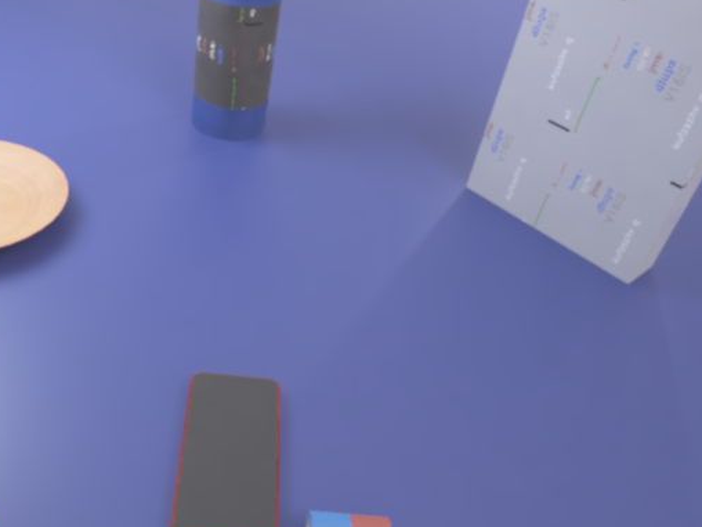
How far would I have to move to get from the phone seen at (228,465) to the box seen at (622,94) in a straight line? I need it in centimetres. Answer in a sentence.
A string stretched from the phone seen at (228,465) to the box seen at (622,94) would measure 48.5 cm.
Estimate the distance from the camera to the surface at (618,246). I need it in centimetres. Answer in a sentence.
The estimated depth of the surface at (618,246) from the camera is 75.8 cm.
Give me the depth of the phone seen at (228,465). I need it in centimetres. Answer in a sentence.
The scene depth at the phone seen at (228,465) is 49.2 cm.
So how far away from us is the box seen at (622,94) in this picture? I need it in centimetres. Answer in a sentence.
The distance from the camera to the box seen at (622,94) comes out to 70.4 cm.
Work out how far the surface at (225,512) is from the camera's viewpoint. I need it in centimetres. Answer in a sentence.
The distance from the camera to the surface at (225,512) comes out to 46.4 cm.
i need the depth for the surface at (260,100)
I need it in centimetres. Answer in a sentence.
The camera sees the surface at (260,100) at a depth of 83.6 cm.
